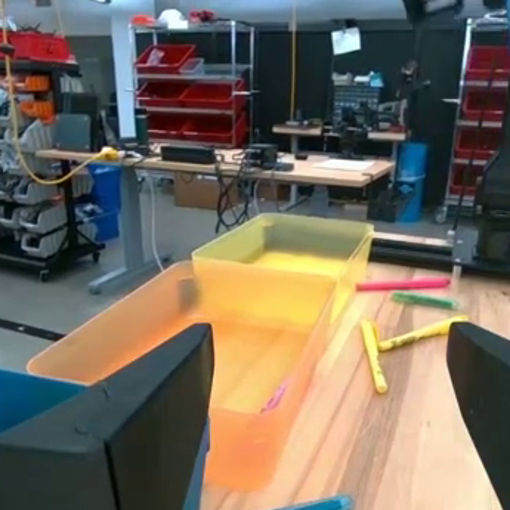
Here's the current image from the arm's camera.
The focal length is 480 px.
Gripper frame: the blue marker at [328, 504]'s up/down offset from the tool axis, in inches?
down 7.5
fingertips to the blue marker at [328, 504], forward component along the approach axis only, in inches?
5.3
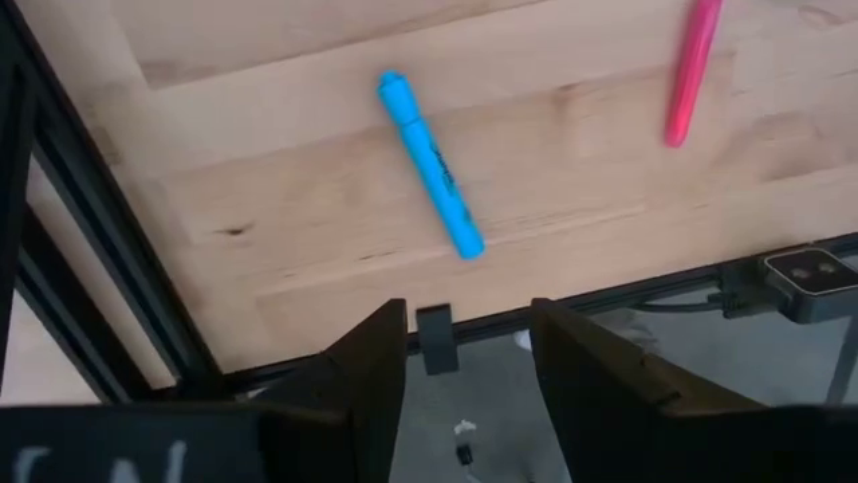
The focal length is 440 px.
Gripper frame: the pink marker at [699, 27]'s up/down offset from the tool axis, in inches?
up 3.5
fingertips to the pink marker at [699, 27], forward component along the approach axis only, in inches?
6.9
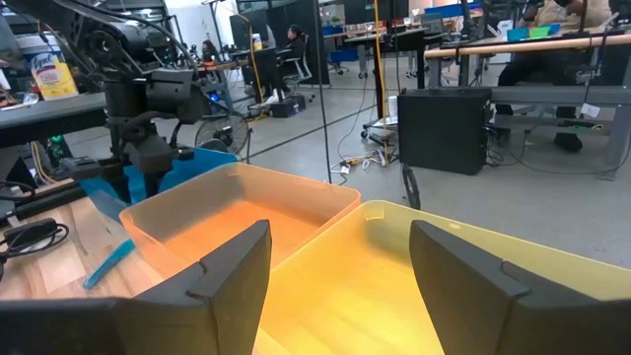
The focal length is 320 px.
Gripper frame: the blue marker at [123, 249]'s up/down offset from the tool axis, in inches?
down 7.4
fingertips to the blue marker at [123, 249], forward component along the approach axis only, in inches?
10.9
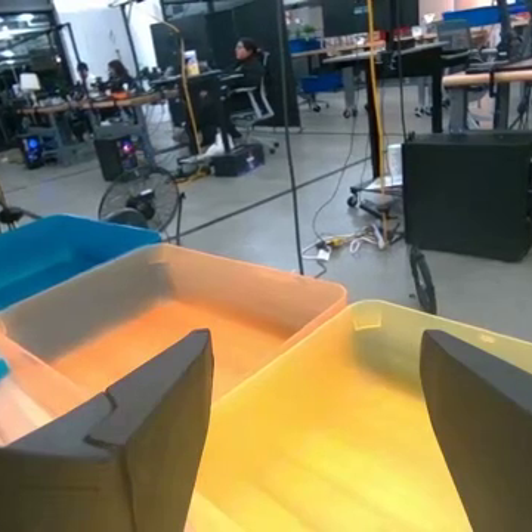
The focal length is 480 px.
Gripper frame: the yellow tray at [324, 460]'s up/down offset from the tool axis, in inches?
down 6.3
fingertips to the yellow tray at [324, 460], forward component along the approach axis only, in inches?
5.6
